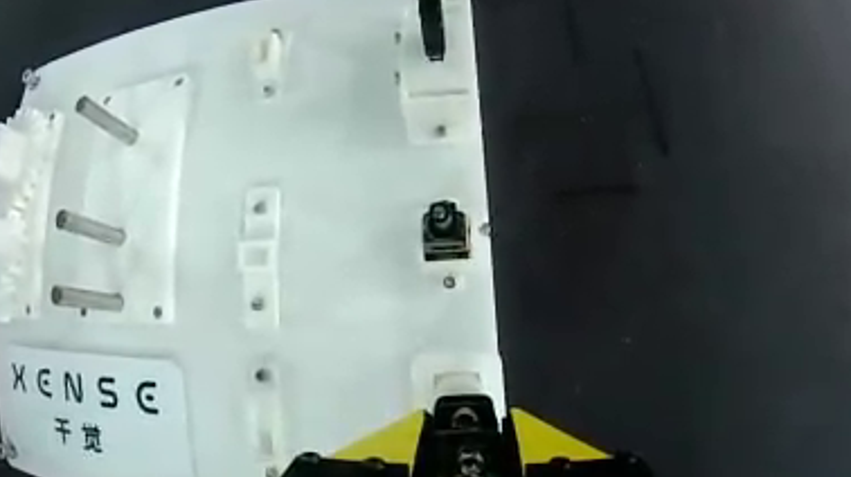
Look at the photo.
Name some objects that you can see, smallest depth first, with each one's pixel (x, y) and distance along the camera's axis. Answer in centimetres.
metal rod: [79, 298], 13.7 cm
metal rod: [88, 109], 14.1 cm
metal rod: [104, 232], 15.6 cm

